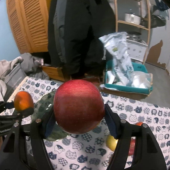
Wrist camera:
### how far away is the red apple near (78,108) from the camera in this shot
3.2 inches

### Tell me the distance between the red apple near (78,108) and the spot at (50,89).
16.3 inches

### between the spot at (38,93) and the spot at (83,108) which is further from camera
the spot at (38,93)

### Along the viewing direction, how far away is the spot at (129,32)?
23.2 inches

